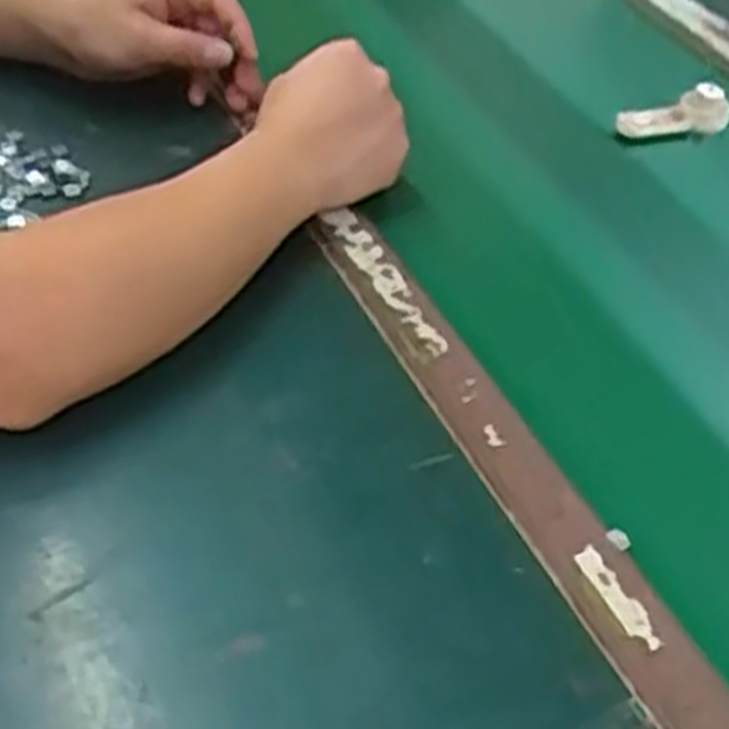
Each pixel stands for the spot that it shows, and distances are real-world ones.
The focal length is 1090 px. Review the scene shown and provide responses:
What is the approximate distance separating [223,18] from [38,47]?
14.5 centimetres

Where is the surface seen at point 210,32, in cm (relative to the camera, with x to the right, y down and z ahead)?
(-10.8, -22.4, 81.4)

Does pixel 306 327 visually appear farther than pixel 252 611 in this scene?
Yes

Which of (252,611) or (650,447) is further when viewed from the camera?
(650,447)

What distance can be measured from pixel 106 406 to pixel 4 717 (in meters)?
0.20

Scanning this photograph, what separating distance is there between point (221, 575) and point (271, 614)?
0.104 ft

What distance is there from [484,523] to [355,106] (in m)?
0.30

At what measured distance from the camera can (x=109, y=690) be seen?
454mm

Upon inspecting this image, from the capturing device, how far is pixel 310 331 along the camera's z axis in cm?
65.3

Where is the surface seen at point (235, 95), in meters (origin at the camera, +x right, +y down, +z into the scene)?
(-0.094, -0.189, 0.842)

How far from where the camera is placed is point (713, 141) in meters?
0.89

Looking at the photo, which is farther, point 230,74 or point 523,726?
point 230,74

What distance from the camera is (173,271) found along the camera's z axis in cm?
61.1

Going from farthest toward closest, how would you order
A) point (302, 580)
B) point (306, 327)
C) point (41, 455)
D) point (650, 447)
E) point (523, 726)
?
point (650, 447) > point (306, 327) > point (41, 455) > point (302, 580) > point (523, 726)

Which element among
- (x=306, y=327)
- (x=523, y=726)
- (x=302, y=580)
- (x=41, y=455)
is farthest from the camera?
(x=306, y=327)

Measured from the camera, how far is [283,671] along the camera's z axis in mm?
465

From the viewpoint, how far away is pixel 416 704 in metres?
0.46

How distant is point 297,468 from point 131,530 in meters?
0.09

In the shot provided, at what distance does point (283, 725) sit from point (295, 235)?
35.7 centimetres

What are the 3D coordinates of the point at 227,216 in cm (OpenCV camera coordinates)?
(-8.0, -8.2, 66.2)

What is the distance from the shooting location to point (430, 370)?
636 millimetres

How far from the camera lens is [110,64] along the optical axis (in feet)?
2.71

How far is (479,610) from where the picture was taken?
50.2 cm
